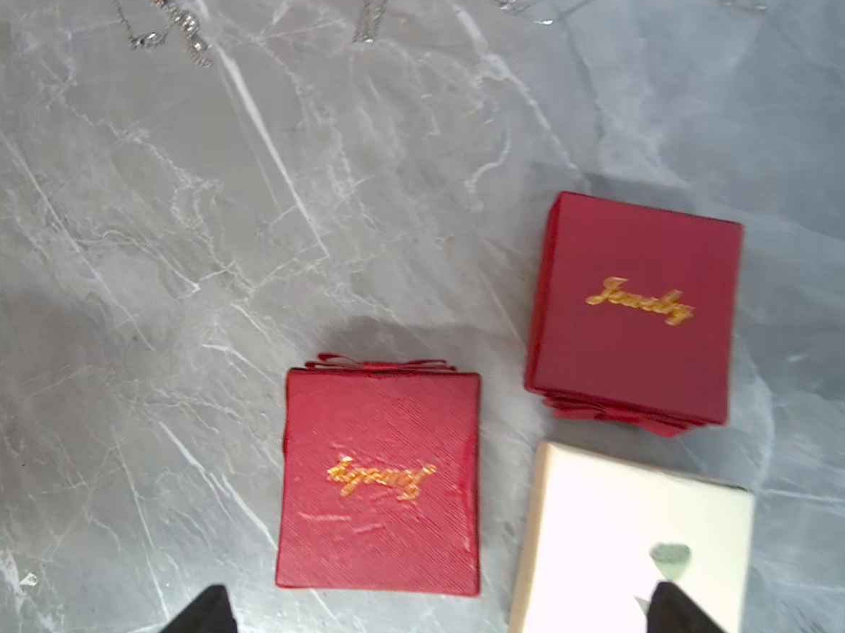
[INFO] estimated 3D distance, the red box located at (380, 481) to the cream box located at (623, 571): 0.105 m
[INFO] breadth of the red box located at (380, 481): 0.081 m
